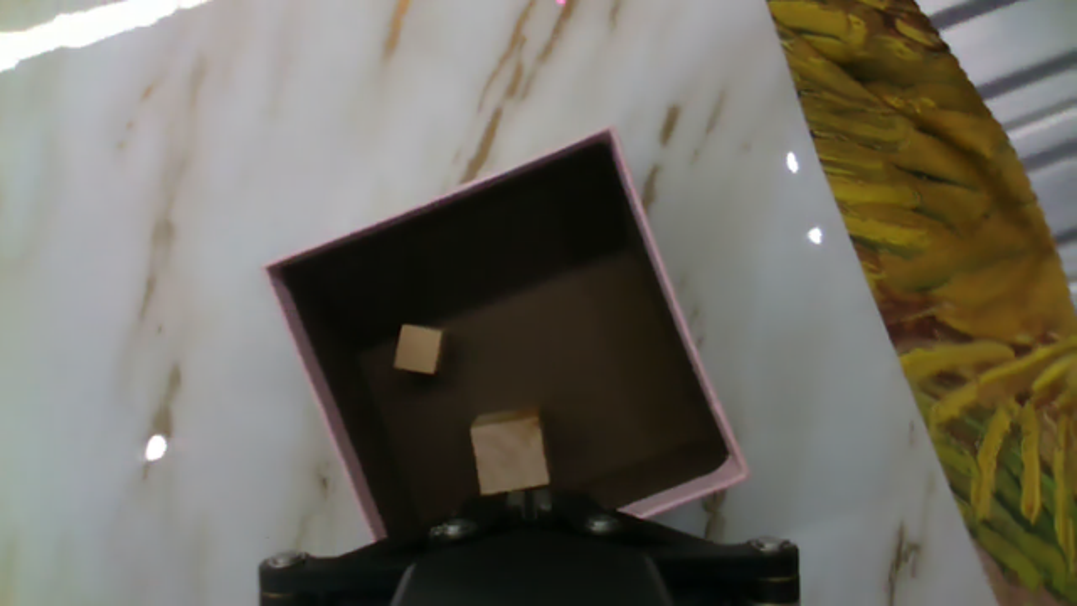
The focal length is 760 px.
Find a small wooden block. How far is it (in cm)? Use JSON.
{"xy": [421, 339], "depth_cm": 33.9}
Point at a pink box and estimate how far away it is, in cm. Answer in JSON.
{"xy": [517, 263], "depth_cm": 35.8}
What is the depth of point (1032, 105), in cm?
36.0
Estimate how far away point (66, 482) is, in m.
0.363
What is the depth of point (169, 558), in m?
0.364
